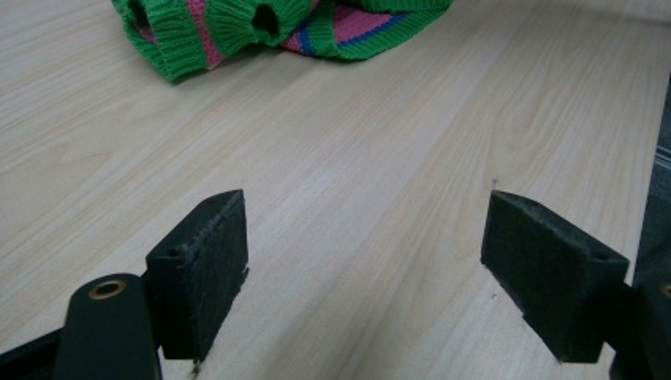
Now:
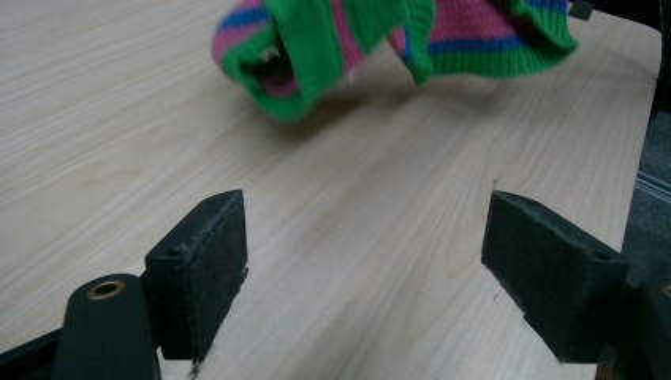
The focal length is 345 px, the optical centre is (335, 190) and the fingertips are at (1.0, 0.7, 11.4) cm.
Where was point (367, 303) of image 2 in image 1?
[368, 293]
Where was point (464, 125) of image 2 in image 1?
[470, 92]
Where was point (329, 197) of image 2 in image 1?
[324, 175]
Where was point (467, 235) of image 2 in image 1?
[475, 213]
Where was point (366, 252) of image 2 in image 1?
[365, 236]
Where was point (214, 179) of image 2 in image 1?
[195, 159]
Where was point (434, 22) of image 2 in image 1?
out of view
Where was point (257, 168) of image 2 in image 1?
[242, 145]
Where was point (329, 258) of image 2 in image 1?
[325, 245]
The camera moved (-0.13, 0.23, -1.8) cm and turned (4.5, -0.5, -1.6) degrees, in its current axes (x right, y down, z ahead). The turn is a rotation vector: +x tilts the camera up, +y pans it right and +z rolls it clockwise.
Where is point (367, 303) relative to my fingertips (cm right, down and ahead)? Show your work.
Same point in image 1: (368, 293)
Lens distortion: small
With the camera's turn undone = (368, 293) rotated by (-4.5, 0.5, 1.6) degrees = (369, 324)
Parallax in y = 324 - 303 = 21 px
Pixels from centre = 324 - 190 = 134 px
Depth = (focal length * move down - pixels from centre * move ahead) / parallax = (345 * 0.23 - 134 * (-1.8)) / 21 = (79.35 - (-241.2)) / 21 = 320.55 / 21 = 15.3 cm
Right of the camera = (x - centre x) * depth / focal length = (367 - 335) * 15.3 / 345 = 1.4 cm
Down from the camera = (y - centre y) * depth / focal length = (303 - 190) * 15.3 / 345 = 5.0 cm
Offset = (right, down, depth) - fingertips = (1.4, 5.0, 15.3) - (1.0, 0.7, 11.4) = (0.4, 4.3, 3.9) cm
Between the fingers? no
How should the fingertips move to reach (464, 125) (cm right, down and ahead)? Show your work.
Same point in image 1: (470, 92)
Lens distortion: small
With the camera's turn undone = (470, 92) rotated by (-4.5, 0.5, 1.6) degrees = (473, 124)
Parallax in x = 473 - 464 = 9 px, too small to triangulate
Estimated depth: about 23.7 cm
Right of the camera = (x - centre x) * depth / focal length = (464 - 335) * 23.7 / 345 = 8.9 cm
Down from the camera = (y - centre y) * depth / focal length = (125 - 190) * 23.7 / 345 = -4.5 cm
Offset = (right, down, depth) - fingertips = (8.9, -4.5, 23.7) - (1.0, 0.7, 11.4) = (7.9, -5.2, 12.3) cm
Between the fingers? no
